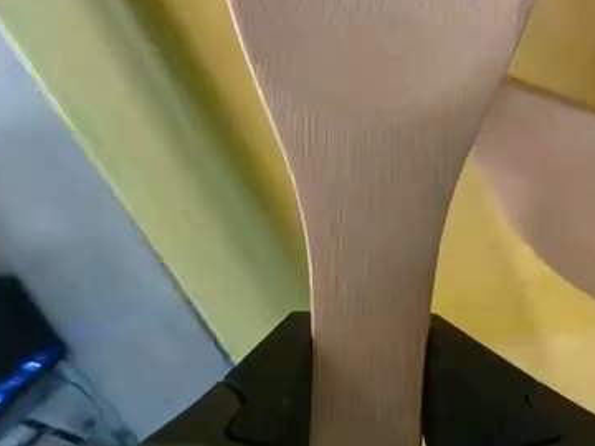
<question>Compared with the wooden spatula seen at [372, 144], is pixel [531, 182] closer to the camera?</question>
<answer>No</answer>
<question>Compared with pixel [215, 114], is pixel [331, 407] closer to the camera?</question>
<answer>Yes</answer>
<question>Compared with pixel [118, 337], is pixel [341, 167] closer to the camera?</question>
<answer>Yes</answer>
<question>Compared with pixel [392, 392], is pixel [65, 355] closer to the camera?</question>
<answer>No</answer>
